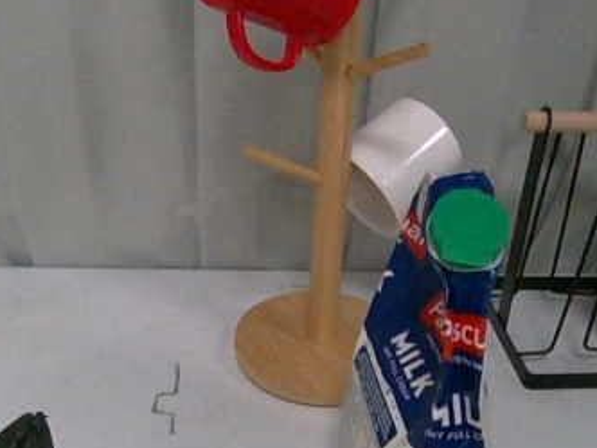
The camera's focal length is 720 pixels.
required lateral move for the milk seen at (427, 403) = right
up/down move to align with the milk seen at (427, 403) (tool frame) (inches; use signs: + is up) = -5.3
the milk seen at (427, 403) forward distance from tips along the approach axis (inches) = 6.3
